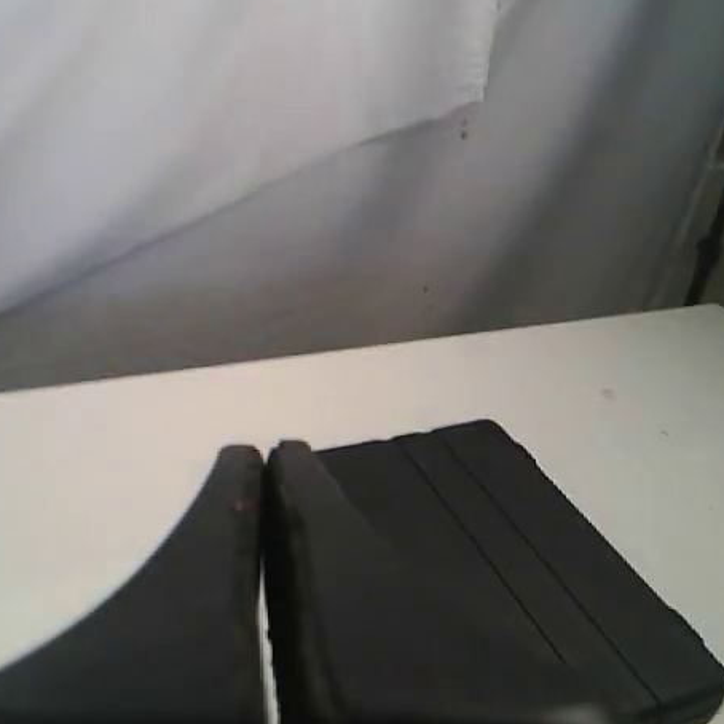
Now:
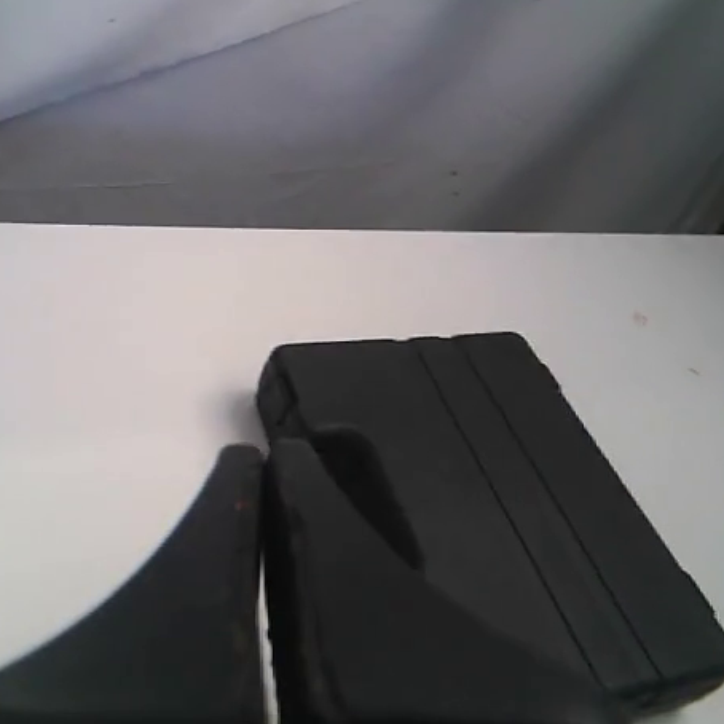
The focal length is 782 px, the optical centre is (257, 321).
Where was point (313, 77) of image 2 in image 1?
[282, 228]
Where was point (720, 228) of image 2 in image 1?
[684, 300]
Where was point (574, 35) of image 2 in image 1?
[504, 158]
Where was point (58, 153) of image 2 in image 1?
[67, 328]
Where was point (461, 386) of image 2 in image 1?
[445, 472]
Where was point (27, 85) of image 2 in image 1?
[35, 274]
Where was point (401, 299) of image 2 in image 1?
[386, 406]
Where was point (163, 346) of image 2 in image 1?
[179, 479]
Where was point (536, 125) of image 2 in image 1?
[490, 237]
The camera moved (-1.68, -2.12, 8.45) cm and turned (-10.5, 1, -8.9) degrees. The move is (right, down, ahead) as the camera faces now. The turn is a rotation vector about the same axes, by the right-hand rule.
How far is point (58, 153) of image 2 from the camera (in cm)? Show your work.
In image 1: (67, 328)
Lens distortion: small
Corrected for the turn = (67, 328) rotated by (10.5, -1, 8.9) degrees = (61, 152)
Disparity in x = 61 - 58 = 3 px, too small to triangulate
Estimated depth ~ 92.1 cm
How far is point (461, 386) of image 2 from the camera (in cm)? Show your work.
In image 1: (445, 472)
Lens distortion: small
Corrected for the turn = (445, 472) rotated by (10.5, -1, 8.9) degrees = (413, 353)
Disparity in x = 413 - 461 = -48 px
Pixels from centre = 413 - 257 = 156 px
Depth = (focal length * move right - pixels from centre * move ahead) / disparity = (782 * (-1.68) - 156 * 8.45) / (-48) = (-1313.76 - 1318.2) / (-48) = -2631.96 / (-48) = 54.8 cm
